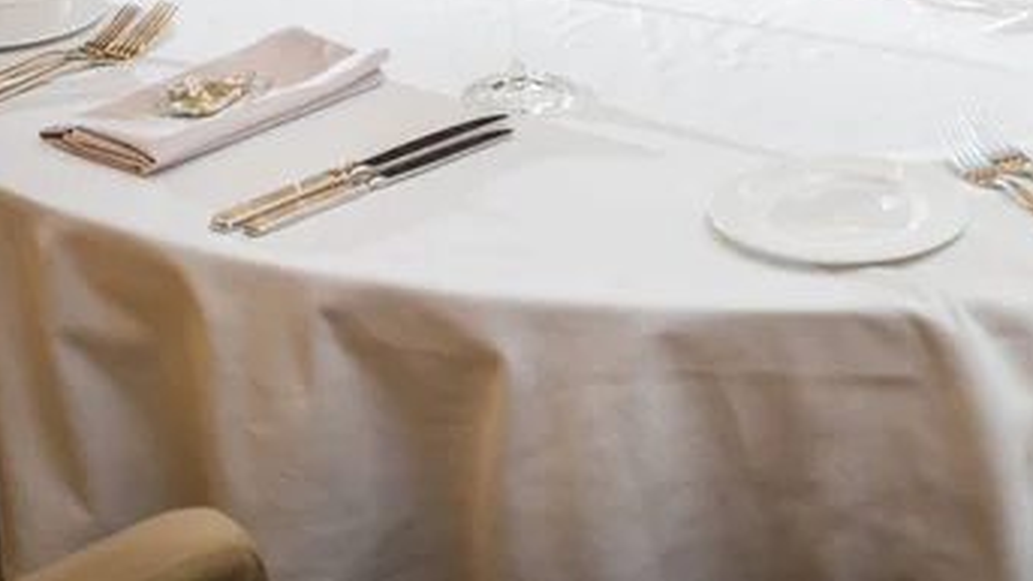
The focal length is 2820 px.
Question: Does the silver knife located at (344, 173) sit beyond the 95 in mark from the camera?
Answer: No.

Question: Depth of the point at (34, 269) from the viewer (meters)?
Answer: Approximately 1.640 m.

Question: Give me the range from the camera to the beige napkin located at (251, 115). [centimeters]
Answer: Approximately 172.3 cm.

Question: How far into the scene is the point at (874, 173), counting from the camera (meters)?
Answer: Approximately 1.648 m.

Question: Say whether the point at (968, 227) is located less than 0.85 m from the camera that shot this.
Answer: No.

